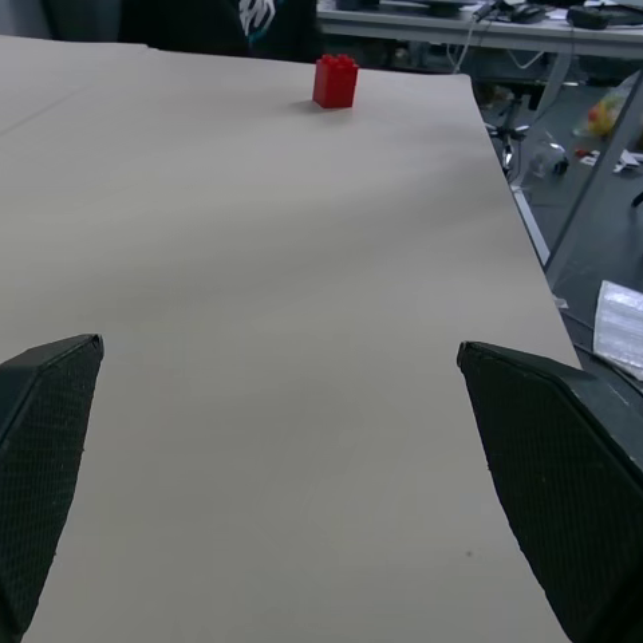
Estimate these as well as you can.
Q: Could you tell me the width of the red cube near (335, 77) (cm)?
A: 4.2 cm.
